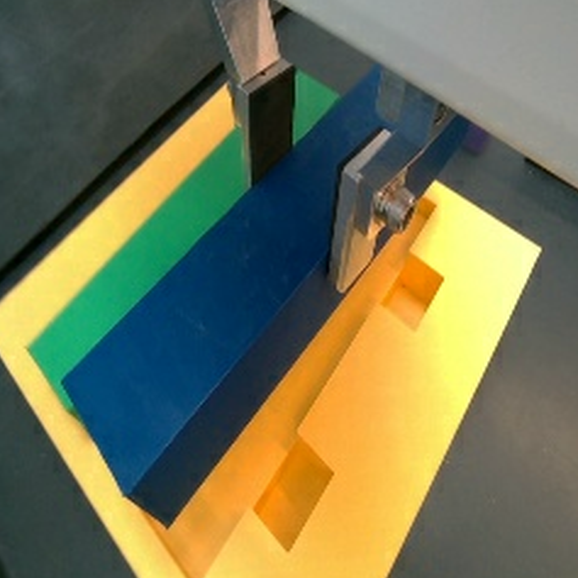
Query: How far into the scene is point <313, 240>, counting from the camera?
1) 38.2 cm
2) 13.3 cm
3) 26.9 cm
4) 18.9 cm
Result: 2
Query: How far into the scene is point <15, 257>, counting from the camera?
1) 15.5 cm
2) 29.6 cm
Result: 2
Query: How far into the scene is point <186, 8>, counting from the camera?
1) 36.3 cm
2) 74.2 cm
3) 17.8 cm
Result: 1
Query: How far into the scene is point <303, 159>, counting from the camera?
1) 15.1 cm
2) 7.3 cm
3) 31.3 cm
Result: 1
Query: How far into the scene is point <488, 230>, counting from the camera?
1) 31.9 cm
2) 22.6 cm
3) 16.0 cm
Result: 2
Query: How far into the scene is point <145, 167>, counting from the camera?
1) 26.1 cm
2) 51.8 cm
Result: 1
